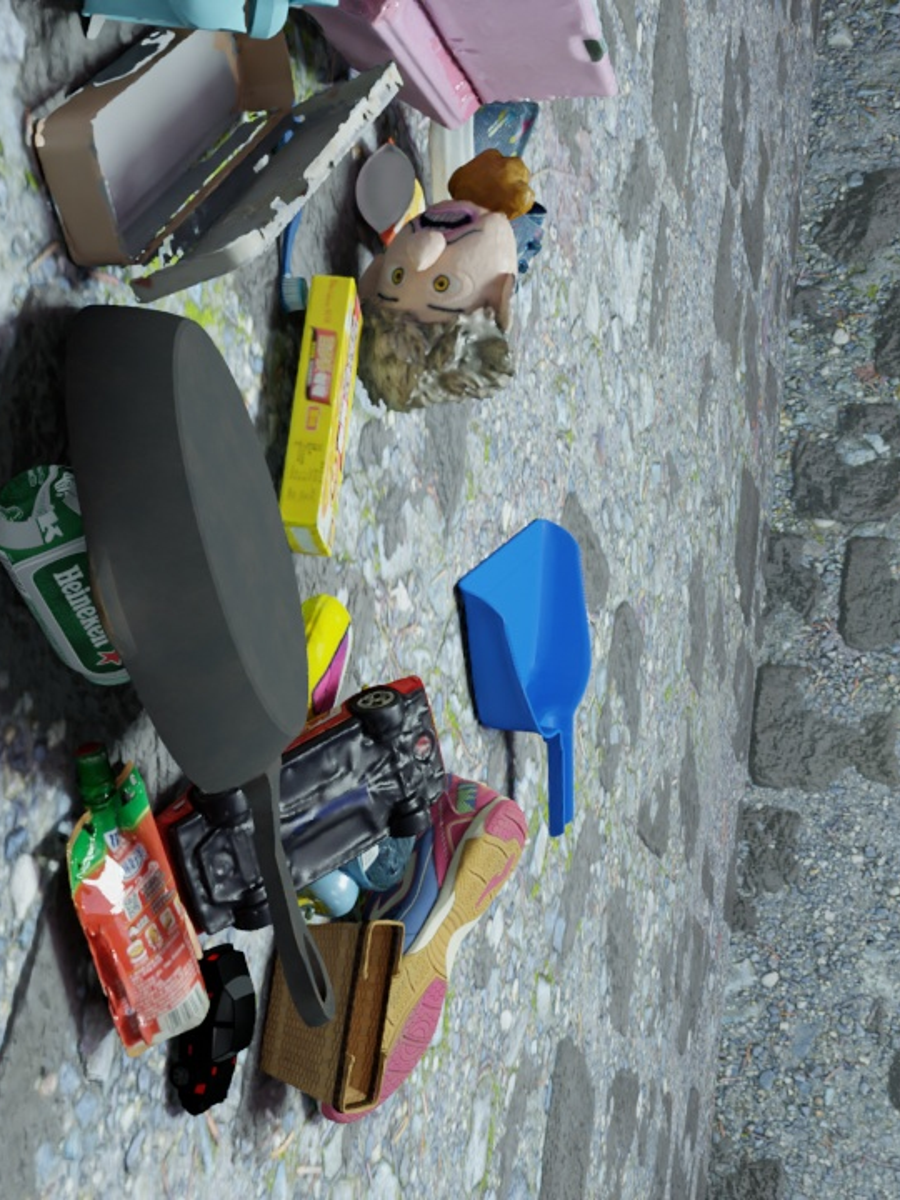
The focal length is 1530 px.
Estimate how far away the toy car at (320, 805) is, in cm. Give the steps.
Opposite edges: (182, 888), (438, 733)
Real size ≈ 16.4 cm
Apparent size = √((438 − 182)² + (888 − 733)²) = 299 px
Depth = focal length × real size / apparent size = 1530 × 16.4 / 299 = 83.9 cm
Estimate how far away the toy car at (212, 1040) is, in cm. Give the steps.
Opposite edges: (241, 951), (187, 1113)
Real size ≈ 9.2 cm
Apparent size = √((241 − 187)² + (1113 − 951)²) = 171 px
Depth = focal length × real size / apparent size = 1530 × 9.2 / 171 = 82.3 cm
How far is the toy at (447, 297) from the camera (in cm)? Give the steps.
Opposite edges: (482, 151), (443, 402)
Real size ≈ 15.9 cm
Apparent size = √((482 − 443)² + (402 − 151)²) = 254 px
Depth = focal length × real size / apparent size = 1530 × 15.9 / 254 = 95.8 cm
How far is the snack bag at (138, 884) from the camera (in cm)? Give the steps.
Opposite edges: (78, 753), (174, 1036)
Real size ≈ 14.5 cm
Apparent size = √((174 − 78)² + (1036 − 753)²) = 299 px
Depth = focal length × real size / apparent size = 1530 × 14.5 / 299 = 74.2 cm
